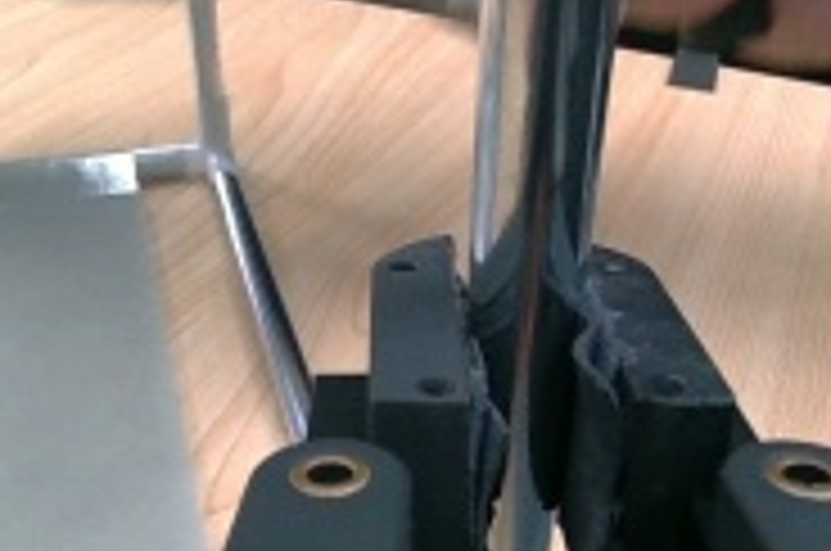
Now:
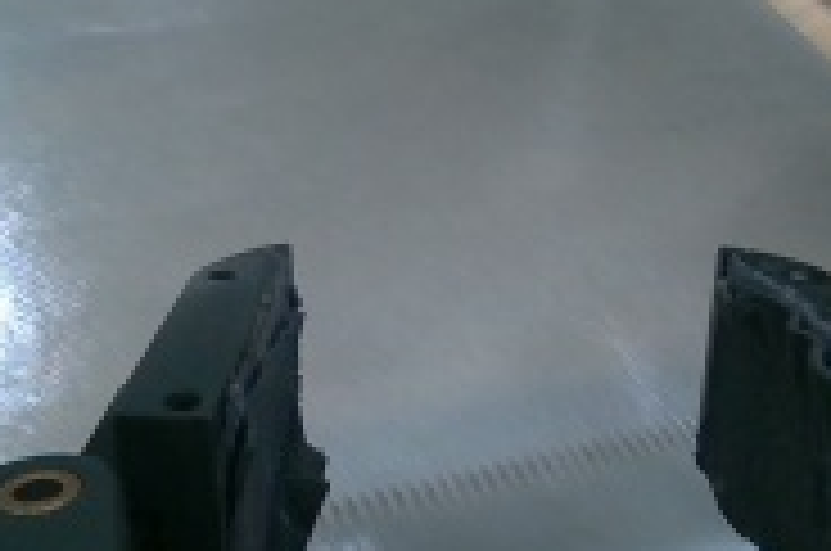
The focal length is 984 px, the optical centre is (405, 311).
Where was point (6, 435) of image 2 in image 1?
out of view
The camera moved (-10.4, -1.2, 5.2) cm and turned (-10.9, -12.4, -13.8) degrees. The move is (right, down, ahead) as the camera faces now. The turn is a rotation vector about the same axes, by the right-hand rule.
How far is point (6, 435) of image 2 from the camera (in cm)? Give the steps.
In image 1: out of view, so can't triangulate
Depth by eye ≈ 13.6 cm
